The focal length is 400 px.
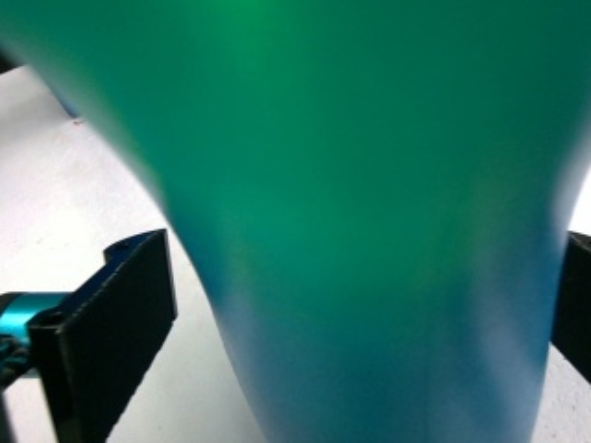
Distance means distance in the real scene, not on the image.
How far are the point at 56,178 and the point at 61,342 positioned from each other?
10.27 inches

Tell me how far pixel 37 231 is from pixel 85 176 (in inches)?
2.00

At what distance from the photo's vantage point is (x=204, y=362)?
160 millimetres

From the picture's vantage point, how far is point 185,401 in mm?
150

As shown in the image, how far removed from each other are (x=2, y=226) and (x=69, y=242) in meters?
0.060

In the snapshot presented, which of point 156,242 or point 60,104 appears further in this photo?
point 60,104

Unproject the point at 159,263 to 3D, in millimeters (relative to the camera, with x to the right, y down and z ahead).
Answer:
(-31, 10, 94)

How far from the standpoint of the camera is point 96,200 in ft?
0.830

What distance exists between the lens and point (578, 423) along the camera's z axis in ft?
0.394

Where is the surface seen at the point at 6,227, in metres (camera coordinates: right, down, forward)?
(-0.177, 0.004, 0.251)

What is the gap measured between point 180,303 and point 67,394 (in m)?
0.122

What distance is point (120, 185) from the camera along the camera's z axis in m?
0.260

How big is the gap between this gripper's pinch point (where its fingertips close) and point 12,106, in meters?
0.423

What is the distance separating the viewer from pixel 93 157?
293 millimetres

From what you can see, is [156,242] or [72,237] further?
[72,237]

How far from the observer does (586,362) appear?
0.078 m

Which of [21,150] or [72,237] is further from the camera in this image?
[21,150]

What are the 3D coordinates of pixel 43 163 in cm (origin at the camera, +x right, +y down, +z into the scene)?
(-18.6, -4.3, 30.1)

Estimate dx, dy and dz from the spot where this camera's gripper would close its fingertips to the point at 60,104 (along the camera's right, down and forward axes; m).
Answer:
(-0.230, -0.115, 0.265)

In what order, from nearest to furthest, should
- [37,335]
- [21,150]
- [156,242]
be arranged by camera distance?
[37,335] → [156,242] → [21,150]

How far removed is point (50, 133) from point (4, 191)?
0.239 feet

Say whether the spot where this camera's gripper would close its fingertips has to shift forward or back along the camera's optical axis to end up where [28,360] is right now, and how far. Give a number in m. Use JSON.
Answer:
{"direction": "back", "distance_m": 0.051}

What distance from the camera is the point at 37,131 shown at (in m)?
0.342

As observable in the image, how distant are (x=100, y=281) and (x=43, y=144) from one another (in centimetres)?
30.6

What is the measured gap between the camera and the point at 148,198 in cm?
24.4

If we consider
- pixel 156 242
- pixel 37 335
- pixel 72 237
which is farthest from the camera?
pixel 72 237
